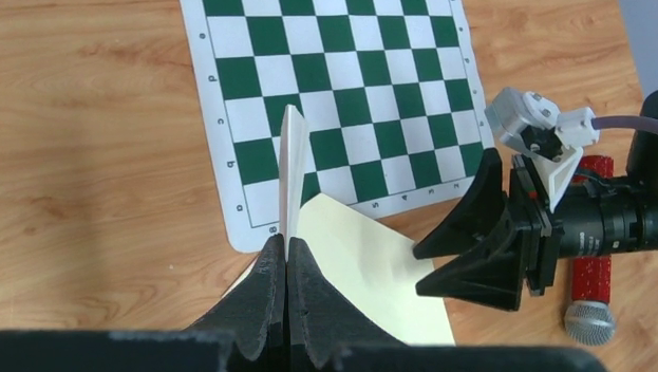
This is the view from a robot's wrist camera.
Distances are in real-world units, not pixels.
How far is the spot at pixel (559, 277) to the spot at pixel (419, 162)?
0.251 metres.
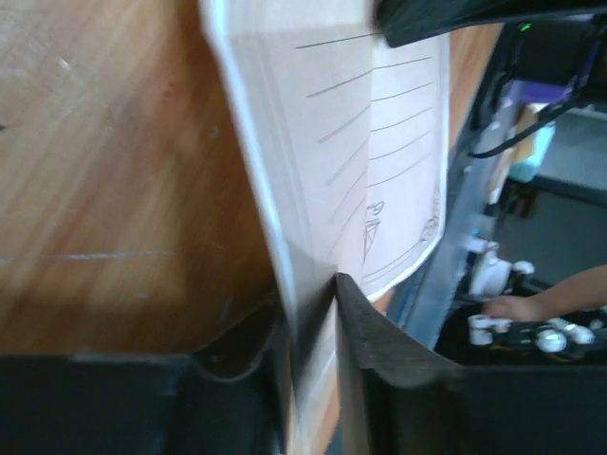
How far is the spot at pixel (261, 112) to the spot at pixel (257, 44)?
0.015 metres.
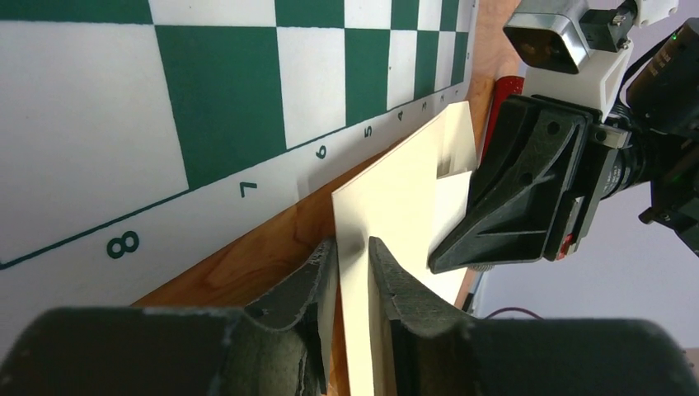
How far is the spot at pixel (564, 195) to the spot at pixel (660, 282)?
0.681 metres.
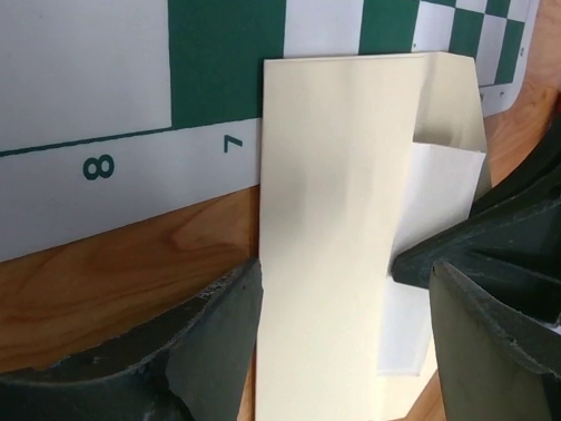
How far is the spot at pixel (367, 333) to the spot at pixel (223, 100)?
0.151 metres.
